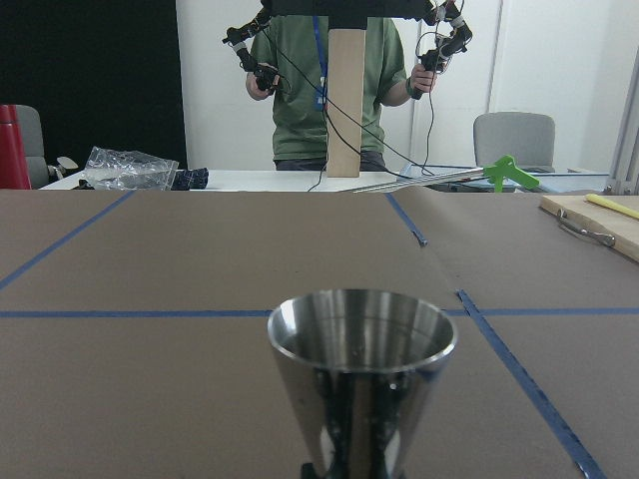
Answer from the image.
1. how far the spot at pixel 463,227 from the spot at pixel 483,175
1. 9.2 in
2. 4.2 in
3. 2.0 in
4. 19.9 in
4
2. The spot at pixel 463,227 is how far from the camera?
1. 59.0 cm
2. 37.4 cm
1
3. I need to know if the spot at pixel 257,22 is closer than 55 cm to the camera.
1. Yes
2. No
2
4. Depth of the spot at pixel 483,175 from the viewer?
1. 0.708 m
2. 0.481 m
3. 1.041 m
3
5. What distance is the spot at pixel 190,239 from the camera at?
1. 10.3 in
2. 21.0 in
2
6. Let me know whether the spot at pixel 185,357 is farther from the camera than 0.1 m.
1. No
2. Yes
2
